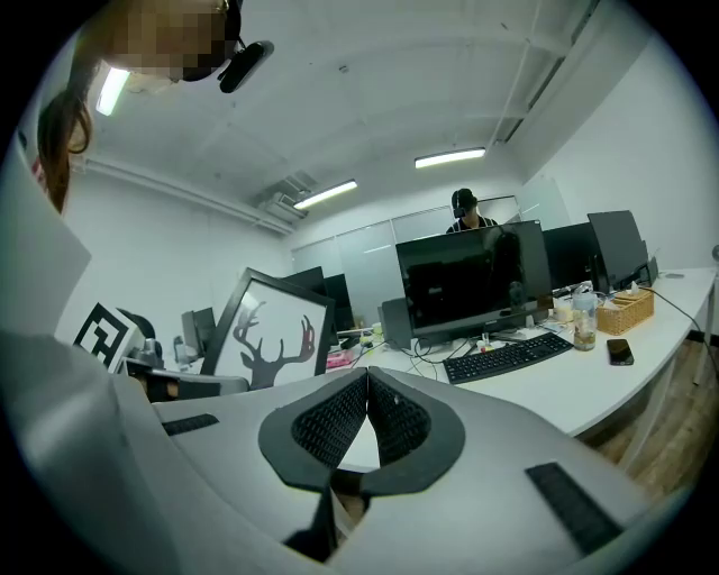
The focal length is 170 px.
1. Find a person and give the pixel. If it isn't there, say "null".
x=463, y=211
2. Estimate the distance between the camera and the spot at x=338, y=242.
approximately 340 cm
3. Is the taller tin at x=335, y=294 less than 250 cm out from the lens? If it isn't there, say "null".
null
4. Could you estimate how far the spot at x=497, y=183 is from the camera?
approximately 259 cm
